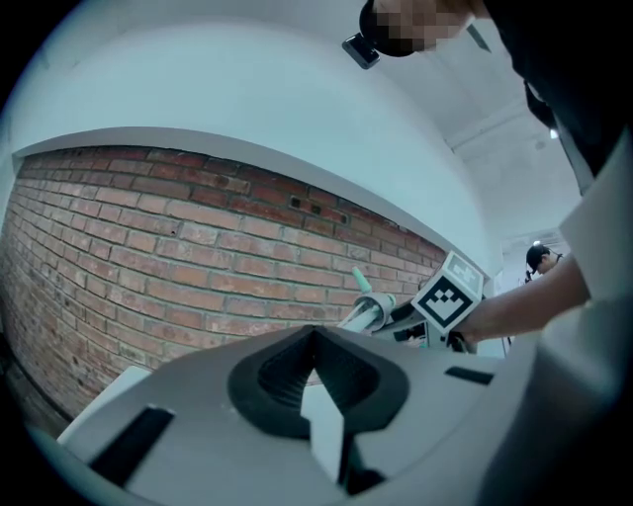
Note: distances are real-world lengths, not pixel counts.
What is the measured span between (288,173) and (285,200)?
8.7 centimetres

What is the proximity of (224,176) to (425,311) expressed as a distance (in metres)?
0.58

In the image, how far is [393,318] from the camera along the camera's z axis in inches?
11.12

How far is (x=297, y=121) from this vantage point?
356 mm

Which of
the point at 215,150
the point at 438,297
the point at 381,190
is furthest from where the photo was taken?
the point at 381,190

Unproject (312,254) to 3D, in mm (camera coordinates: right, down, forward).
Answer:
(-12, 3, 490)

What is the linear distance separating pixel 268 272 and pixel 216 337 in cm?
24.5

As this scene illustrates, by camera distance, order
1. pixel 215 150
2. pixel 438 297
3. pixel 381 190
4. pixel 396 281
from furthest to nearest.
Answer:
pixel 396 281 → pixel 381 190 → pixel 215 150 → pixel 438 297

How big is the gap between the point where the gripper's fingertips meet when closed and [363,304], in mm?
175

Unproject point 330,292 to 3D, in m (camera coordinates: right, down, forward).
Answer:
(0.052, 0.132, 0.502)

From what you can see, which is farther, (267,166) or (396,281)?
(396,281)

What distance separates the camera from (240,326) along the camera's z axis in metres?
0.38

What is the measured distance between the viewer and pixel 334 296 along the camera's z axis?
0.51m

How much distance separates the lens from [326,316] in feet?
1.59

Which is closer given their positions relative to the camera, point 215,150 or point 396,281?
point 215,150

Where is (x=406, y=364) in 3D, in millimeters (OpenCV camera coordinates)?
(39, 48, 50)

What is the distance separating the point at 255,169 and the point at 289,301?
1.456ft

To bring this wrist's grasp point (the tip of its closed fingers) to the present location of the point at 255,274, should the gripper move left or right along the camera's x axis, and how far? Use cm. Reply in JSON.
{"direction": "left", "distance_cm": 18.1}

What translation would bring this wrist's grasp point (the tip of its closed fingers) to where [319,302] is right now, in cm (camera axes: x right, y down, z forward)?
(0.7, 11.1, 37.2)

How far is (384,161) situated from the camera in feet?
1.61

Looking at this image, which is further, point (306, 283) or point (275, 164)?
point (306, 283)

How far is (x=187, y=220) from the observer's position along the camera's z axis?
13.61 inches

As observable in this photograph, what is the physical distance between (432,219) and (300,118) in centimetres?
70.2

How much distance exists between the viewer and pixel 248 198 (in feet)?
1.39

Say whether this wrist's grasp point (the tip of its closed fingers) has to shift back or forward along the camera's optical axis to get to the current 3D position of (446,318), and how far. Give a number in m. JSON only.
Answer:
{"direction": "forward", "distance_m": 0.031}

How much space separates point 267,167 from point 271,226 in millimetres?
182

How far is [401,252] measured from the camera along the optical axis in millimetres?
679
